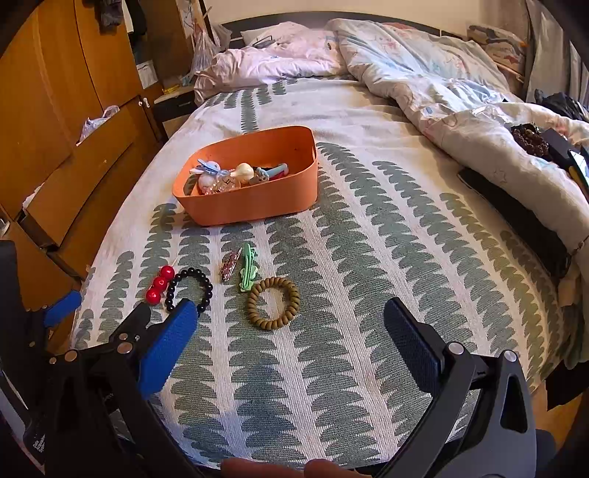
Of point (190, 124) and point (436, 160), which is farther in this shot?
point (190, 124)

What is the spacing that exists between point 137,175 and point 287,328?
4.467ft

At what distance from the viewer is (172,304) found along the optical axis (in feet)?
0.77

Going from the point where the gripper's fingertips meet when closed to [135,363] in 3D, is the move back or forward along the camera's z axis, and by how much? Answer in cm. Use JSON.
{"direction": "back", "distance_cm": 7.1}

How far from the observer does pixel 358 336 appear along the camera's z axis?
0.19 metres

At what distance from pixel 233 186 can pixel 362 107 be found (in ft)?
1.49

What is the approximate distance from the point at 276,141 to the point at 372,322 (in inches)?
11.98

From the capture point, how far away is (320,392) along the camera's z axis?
6.42 inches

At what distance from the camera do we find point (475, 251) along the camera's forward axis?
0.707 ft

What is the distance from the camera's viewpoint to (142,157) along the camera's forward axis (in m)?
1.14

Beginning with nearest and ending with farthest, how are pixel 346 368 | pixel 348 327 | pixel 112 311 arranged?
pixel 346 368 < pixel 348 327 < pixel 112 311

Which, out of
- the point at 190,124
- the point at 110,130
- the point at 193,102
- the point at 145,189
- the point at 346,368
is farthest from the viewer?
the point at 193,102

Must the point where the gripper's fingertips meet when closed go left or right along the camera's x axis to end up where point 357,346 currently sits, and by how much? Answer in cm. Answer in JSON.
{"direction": "right", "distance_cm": 6.0}

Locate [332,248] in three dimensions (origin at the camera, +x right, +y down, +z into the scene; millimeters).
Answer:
(47, 13, 252)

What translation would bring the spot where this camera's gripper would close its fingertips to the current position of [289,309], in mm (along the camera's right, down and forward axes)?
(-3, 34, 83)

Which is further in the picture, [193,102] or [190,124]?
[193,102]

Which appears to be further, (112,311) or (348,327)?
(112,311)

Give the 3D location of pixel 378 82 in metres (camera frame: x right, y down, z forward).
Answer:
(0.286, -0.504, 0.579)

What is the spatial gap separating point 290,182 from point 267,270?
10.1cm

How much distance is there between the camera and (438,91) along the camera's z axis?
1.329 ft

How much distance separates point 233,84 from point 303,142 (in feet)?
2.49

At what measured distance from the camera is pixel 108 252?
31.4cm

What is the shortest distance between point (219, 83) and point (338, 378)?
1.12 meters

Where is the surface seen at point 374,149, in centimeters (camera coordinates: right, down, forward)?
(15.3, -15.9, 37.5)

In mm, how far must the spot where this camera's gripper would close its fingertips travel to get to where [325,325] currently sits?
95

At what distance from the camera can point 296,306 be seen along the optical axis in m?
0.21

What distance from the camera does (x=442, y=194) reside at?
28.6cm
